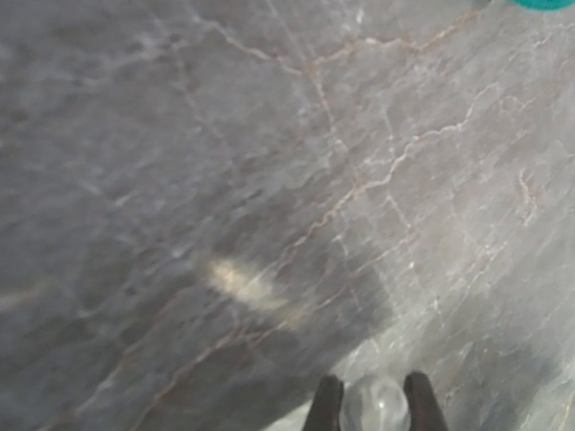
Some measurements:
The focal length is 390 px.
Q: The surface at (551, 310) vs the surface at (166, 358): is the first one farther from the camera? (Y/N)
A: Y
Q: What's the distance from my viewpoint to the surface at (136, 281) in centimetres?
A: 7.4
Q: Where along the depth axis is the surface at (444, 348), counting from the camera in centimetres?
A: 12.5
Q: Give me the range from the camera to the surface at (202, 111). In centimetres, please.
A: 6.8
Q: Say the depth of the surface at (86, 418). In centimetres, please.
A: 7.9
